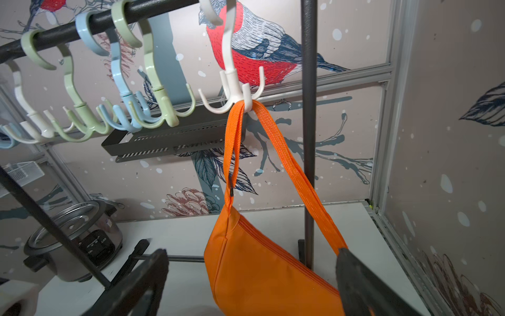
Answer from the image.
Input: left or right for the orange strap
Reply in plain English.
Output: Right, no doubt.
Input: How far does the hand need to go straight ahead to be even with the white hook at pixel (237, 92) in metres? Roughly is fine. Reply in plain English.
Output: 0.16 m along the approach axis.
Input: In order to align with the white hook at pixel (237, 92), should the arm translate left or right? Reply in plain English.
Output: Left.
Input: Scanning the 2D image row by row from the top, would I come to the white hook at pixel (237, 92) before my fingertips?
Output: Yes.
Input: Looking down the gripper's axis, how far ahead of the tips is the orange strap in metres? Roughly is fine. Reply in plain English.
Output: 0.11 m forward.
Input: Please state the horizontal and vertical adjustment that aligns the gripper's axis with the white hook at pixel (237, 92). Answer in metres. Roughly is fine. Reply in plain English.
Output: Move 0.02 m left and 0.06 m up.
